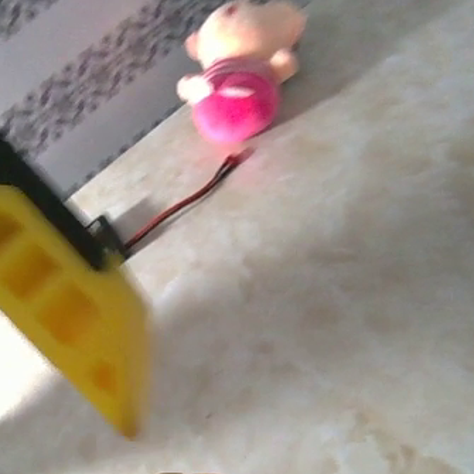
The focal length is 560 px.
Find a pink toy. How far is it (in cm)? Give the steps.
Location: (242, 44)
Opposite edges: (226, 142), (251, 0)
Apparent span = sqrt((251 - 226)^2 + (142 - 0)^2) = 144 px
Actual span ≈ 15.6 cm
Distance from the camera = focal length * actual span / apparent span = 560 * 15.6 / 144 = 60.7 cm
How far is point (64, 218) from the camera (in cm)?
11.7
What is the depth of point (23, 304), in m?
0.112
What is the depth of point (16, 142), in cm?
70.2
